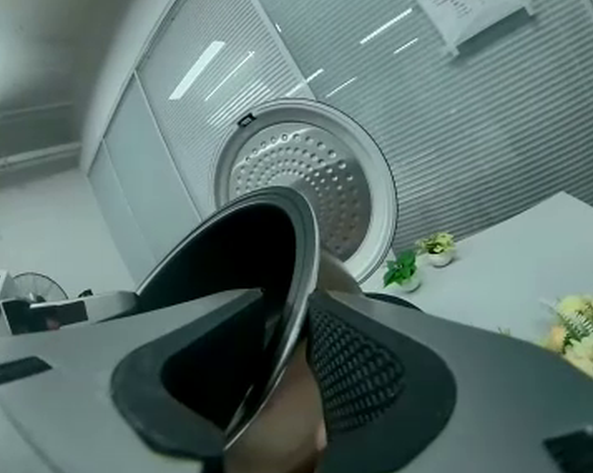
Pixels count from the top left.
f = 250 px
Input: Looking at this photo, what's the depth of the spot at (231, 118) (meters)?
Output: 1.156
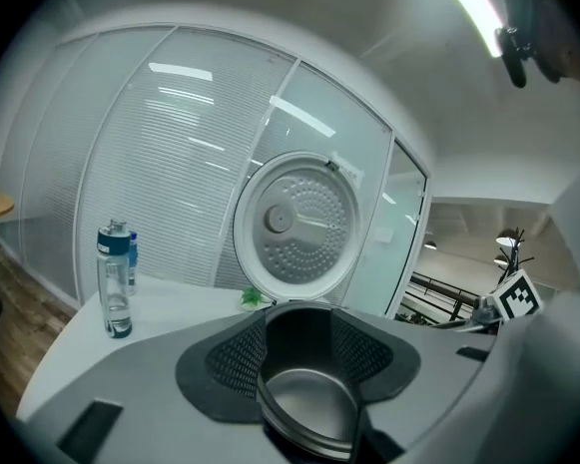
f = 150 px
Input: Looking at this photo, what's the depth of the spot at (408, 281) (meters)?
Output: 1.567
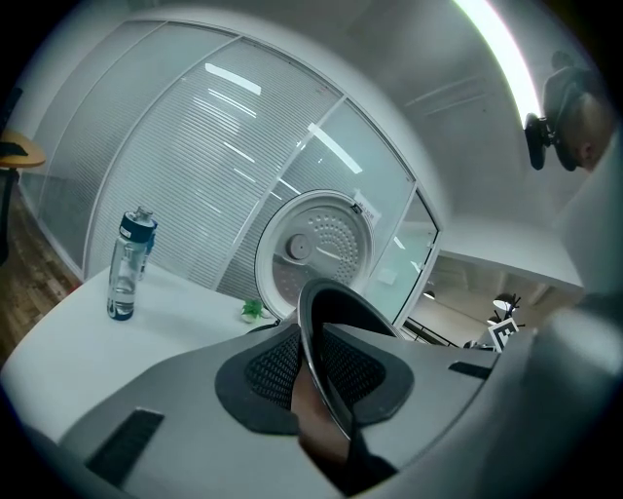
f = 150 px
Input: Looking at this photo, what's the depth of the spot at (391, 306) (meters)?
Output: 1.681
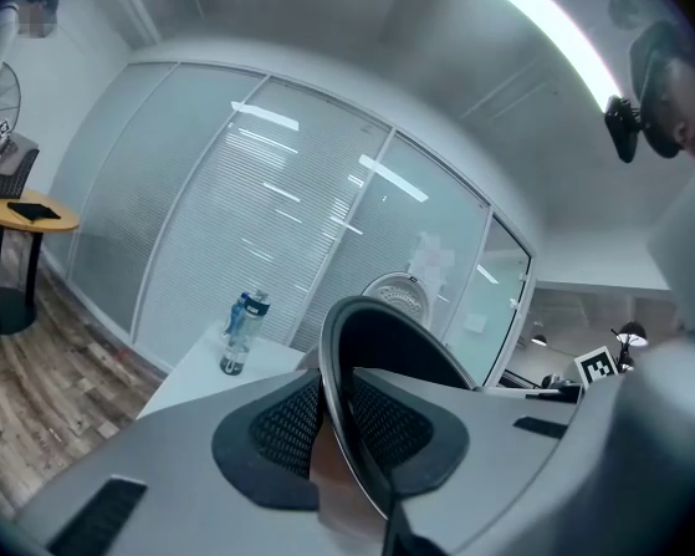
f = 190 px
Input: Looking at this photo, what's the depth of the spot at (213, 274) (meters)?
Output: 1.022
